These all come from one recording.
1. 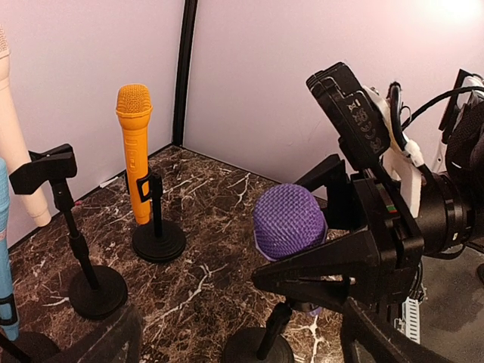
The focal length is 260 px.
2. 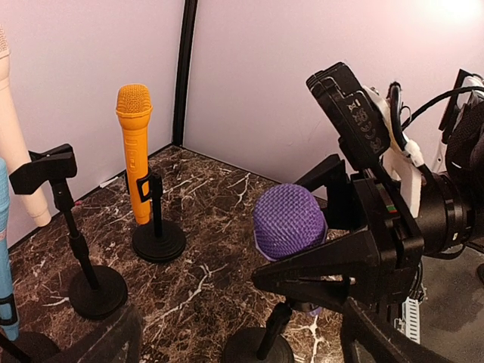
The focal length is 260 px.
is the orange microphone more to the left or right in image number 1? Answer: left
